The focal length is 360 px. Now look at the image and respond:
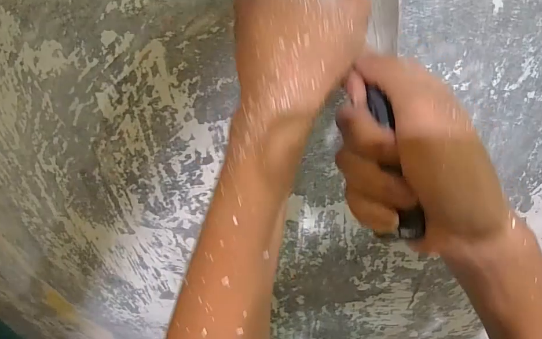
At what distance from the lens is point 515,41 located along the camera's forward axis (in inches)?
9.02

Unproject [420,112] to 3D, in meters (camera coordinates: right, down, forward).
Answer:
(0.068, -0.028, 0.154)

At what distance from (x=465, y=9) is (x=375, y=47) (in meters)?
0.102

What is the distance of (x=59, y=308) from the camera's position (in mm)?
650

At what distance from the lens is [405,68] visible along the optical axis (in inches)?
6.66

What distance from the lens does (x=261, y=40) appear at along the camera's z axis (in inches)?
6.86

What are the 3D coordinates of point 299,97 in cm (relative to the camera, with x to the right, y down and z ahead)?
(1.4, -3.5, 17.1)

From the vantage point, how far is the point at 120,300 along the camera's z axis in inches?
22.42

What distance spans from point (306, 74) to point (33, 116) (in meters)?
0.316

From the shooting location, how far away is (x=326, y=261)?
440mm

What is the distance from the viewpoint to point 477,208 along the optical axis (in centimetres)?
14.8

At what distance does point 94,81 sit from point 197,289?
21.8 centimetres

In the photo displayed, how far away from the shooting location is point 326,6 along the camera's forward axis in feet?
0.547

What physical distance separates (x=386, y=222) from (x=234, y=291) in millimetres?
92

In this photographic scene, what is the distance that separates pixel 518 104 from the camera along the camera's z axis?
26.5 centimetres

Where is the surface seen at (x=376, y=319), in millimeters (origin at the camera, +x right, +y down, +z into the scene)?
(175, 247, 537)
